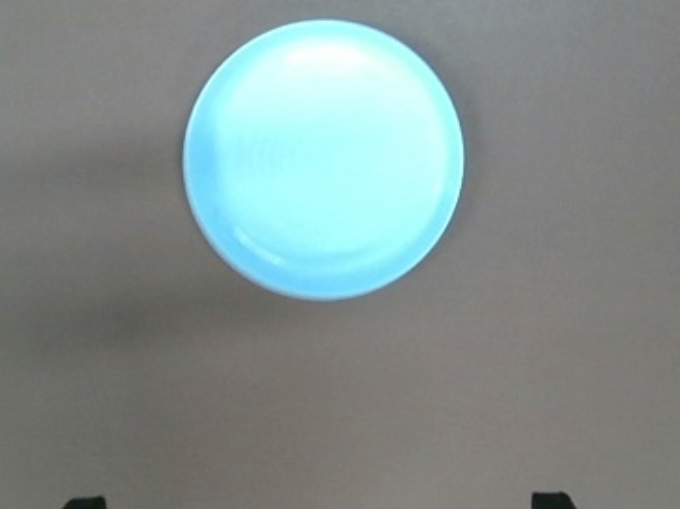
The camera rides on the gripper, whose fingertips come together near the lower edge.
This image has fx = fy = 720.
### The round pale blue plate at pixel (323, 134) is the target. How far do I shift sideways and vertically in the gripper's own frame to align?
2cm left, 10cm up

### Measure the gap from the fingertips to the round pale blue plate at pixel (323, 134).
35cm

